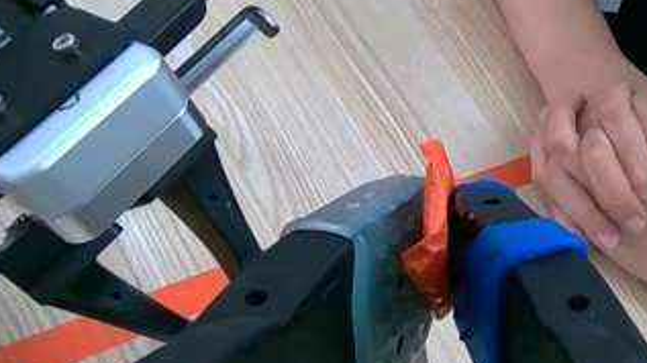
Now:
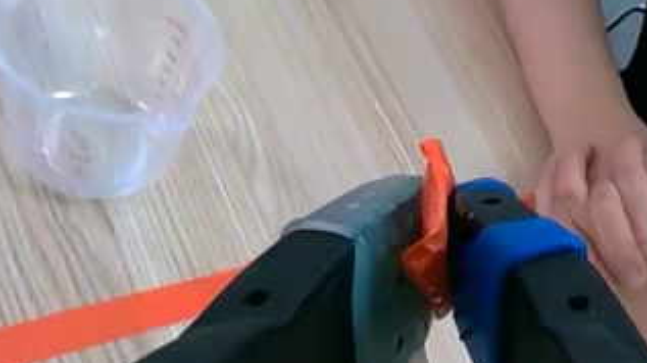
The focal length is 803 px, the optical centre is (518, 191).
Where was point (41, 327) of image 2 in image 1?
[57, 336]
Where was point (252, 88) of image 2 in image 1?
[236, 80]
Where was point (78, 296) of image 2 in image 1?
hidden
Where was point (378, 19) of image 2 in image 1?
out of view
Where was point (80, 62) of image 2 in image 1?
hidden
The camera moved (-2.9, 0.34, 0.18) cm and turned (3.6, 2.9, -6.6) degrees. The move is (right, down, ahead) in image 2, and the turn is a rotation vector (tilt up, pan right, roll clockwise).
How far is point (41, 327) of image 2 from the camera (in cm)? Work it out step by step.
In image 1: (57, 336)
Lens distortion: too large to triangulate
Depth by eye ≈ 34.8 cm
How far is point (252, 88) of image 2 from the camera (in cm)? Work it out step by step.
In image 1: (236, 80)
Lens distortion: small
Corrected for the turn = (236, 80) rotated by (-3.6, -2.9, 6.6) degrees = (204, 95)
Disparity in x = 204 - 252 = -48 px
Pixels from centre = 204 - 518 = -314 px
Depth = (focal length × move right - pixels from centre × move ahead) / disparity = (803 × (-2.9) - (-314) × 0.18) / (-48) = (-2328.7 - (-56.52)) / (-48) = -2272.18 / (-48) = 47.3 cm
